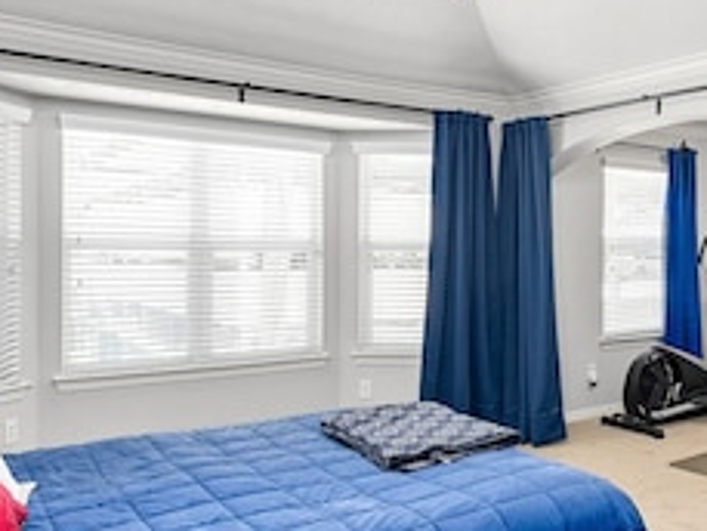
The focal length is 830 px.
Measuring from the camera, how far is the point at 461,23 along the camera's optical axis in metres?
5.00

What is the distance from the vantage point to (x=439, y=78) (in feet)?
18.0

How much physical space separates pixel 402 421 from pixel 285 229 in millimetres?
2967

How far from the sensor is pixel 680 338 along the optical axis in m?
6.63

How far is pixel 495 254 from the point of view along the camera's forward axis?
5627mm

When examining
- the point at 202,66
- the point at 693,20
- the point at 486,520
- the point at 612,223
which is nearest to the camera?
the point at 486,520

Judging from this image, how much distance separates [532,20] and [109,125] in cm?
246

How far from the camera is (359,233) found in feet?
19.1

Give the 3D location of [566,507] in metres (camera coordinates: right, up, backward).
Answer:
(0.55, -0.63, -2.08)

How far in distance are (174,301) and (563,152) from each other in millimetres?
2617

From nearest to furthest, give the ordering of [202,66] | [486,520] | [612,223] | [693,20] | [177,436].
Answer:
1. [486,520]
2. [177,436]
3. [693,20]
4. [202,66]
5. [612,223]

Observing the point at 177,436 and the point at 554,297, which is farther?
the point at 554,297

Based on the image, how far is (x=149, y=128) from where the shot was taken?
5308 mm

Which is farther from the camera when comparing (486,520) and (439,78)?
(439,78)

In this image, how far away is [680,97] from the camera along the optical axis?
4.49 m

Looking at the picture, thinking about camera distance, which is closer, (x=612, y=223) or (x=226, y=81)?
(x=226, y=81)

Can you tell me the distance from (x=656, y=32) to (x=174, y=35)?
2564mm

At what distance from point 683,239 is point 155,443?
4.98 metres

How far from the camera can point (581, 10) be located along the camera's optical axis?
4.46 m

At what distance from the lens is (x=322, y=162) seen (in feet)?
18.9

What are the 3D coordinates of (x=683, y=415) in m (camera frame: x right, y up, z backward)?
(2.49, -1.15, -5.86)

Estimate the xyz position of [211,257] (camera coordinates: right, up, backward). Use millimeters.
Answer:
(-779, 47, -5520)

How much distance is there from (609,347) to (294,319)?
8.08ft
